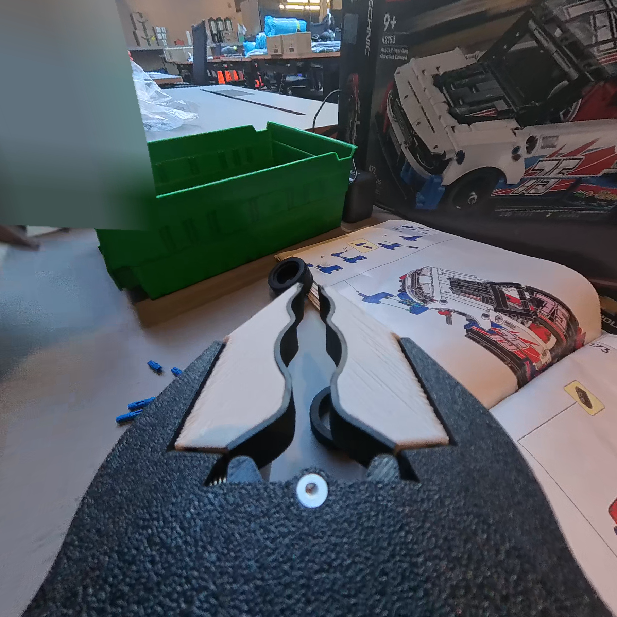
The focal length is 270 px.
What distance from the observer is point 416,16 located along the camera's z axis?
29.0 centimetres

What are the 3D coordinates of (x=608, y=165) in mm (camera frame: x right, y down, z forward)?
(229, -109, 207)

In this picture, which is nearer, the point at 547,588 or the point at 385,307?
the point at 547,588

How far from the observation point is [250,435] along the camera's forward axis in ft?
0.211

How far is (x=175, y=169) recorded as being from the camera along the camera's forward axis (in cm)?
41.0

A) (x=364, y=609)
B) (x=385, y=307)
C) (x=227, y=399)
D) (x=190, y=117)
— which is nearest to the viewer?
(x=364, y=609)

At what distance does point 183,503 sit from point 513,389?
8.60 inches

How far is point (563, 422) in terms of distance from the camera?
0.162 m

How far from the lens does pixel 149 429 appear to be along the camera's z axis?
0.066 metres

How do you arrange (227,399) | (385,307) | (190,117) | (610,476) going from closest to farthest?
(227,399) → (610,476) → (385,307) → (190,117)

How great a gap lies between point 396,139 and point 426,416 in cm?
40.2

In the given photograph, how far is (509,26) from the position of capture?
230 mm

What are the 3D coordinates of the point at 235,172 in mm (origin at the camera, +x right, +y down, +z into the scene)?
(-118, -221, 458)

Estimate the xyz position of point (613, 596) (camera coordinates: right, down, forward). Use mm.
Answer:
(129, 122, 109)

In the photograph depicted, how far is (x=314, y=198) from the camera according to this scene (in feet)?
1.110

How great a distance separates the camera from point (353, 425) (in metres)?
0.068

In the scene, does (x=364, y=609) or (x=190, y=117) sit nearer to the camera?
(x=364, y=609)

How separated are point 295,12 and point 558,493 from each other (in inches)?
263.24

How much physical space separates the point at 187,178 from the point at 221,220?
19.7 centimetres

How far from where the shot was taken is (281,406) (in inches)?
2.81

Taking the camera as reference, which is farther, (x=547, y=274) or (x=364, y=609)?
(x=547, y=274)

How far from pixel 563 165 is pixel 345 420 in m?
0.302

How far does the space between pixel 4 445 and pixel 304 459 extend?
208 mm
